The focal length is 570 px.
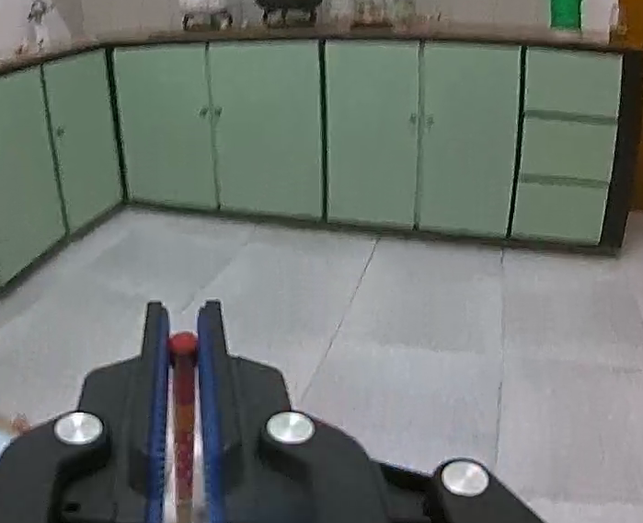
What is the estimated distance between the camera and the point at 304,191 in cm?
221.9

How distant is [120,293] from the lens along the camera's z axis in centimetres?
181.4

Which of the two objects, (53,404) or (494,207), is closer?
(53,404)

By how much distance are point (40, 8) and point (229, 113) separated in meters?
1.082

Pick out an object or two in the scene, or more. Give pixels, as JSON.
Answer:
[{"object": "red-topped wooden chopstick", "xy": [181, 463]}]

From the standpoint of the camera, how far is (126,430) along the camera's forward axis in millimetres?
83

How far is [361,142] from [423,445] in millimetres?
1186

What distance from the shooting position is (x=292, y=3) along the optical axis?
82.50 inches

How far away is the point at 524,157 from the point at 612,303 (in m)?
0.600

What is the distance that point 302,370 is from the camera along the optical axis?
1.495 metres

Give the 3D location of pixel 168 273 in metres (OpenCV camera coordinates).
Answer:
(-0.539, 0.045, 1.955)

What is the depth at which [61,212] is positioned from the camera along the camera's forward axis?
2.014 metres

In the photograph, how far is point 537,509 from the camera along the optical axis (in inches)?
41.79

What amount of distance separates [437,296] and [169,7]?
1.900 metres

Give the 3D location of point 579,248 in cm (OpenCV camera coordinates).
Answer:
(103.5, -1.9, 207.5)

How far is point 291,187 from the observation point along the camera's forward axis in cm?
222.6

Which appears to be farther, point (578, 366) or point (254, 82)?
point (254, 82)

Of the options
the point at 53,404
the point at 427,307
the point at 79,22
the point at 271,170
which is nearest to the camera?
the point at 53,404
